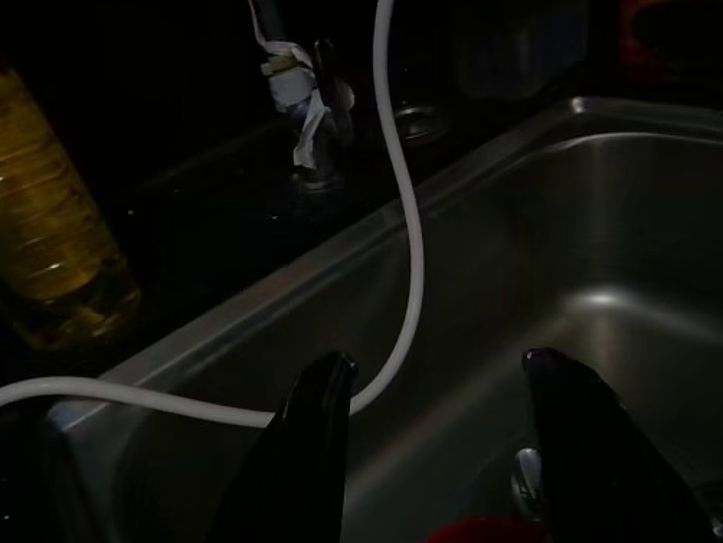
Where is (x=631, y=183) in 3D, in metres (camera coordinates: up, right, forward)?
(0.078, 0.241, 0.514)

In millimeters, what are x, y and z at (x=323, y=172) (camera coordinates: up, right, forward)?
(79, -30, 474)

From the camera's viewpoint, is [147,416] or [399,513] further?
[399,513]

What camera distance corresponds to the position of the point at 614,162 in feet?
1.691

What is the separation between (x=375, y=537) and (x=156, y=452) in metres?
0.190

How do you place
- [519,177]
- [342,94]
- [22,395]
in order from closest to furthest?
1. [22,395]
2. [342,94]
3. [519,177]

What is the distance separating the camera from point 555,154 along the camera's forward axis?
20.62 inches

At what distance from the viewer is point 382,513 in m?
0.463

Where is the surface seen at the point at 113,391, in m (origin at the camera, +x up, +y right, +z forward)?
(-0.073, -0.150, 0.360)

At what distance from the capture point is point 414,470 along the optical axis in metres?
0.483

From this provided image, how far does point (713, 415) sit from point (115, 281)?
47.2cm

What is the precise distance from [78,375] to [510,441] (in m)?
0.337

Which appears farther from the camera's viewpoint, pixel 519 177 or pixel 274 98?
pixel 519 177

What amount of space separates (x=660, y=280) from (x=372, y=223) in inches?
11.20

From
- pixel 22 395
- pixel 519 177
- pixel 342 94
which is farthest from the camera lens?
pixel 519 177

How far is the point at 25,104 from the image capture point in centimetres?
34.4

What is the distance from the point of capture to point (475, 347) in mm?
535

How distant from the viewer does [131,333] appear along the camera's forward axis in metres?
0.398

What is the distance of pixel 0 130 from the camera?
0.341m

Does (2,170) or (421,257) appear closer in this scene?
(2,170)

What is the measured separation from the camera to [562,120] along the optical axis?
54.5 cm

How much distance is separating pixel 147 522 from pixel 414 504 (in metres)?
0.219

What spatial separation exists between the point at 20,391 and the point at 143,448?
7.8 cm
